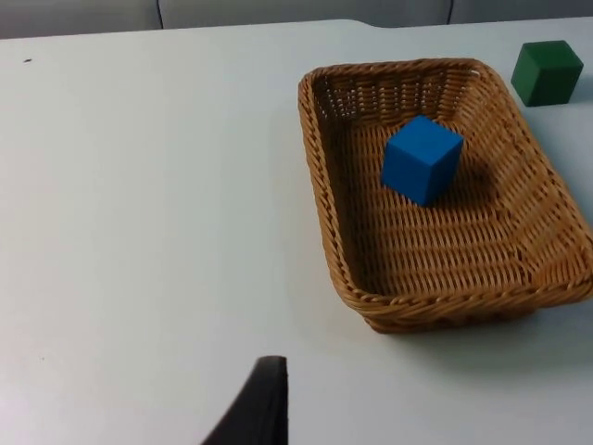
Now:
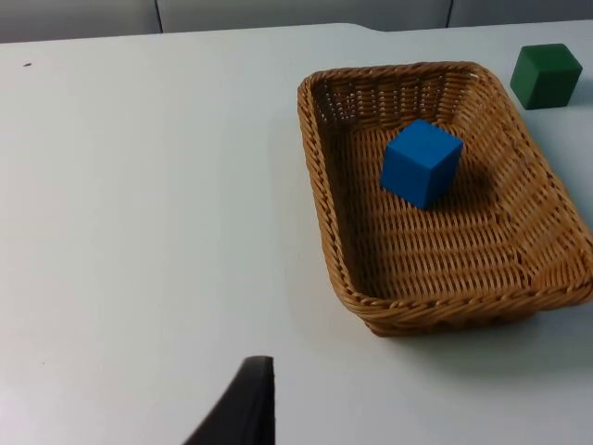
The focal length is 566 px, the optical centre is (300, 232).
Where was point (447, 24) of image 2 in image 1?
[448, 21]
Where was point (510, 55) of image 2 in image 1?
[512, 51]
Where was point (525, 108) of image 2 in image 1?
[526, 105]
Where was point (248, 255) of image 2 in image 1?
[248, 251]
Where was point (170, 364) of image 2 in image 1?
[171, 360]
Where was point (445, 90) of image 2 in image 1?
[446, 87]
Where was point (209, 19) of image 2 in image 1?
[210, 16]
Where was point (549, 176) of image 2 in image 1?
[550, 173]
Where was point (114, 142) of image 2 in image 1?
[114, 138]
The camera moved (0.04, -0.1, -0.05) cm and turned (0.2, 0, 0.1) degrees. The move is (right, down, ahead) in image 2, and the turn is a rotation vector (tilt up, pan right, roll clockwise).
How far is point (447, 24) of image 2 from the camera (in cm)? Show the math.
Same point in image 1: (448, 21)
Lens distortion: small
With the camera's turn undone = (448, 21) rotated by (-0.2, 0, -0.1) degrees = (447, 23)
Shift in y = 23 - 24 = -1 px, too small to triangulate
Depth ~ 84.1 cm
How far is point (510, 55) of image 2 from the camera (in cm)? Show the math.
Same point in image 1: (512, 51)
Lens distortion: small
With the camera's turn undone = (512, 51) rotated by (-0.2, 0, -0.1) degrees = (511, 53)
Shift in y = 53 - 55 = -2 px, too small to triangulate
Depth ~ 72.1 cm
